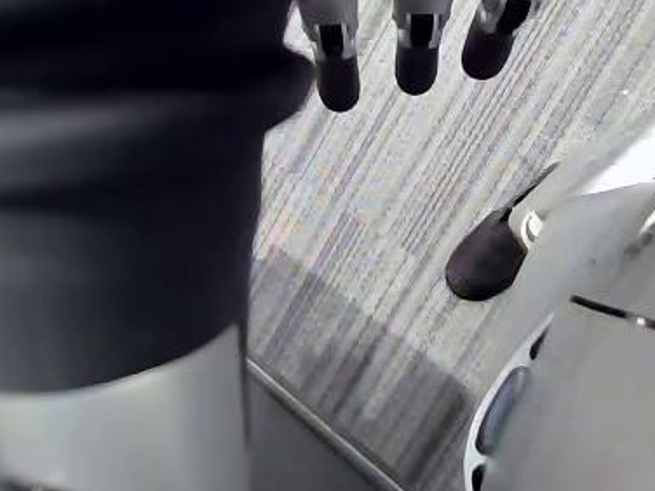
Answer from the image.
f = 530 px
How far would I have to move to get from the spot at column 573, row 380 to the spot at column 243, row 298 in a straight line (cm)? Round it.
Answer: 6 centimeters
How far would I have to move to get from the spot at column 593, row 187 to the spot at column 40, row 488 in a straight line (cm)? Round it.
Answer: 25 centimeters
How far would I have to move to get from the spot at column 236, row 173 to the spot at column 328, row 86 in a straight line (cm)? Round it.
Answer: 13 centimeters
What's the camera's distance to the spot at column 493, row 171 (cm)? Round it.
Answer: 58 centimeters
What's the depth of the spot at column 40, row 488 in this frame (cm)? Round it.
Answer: 7 centimeters
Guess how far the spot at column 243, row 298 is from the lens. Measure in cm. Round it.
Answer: 8 centimeters
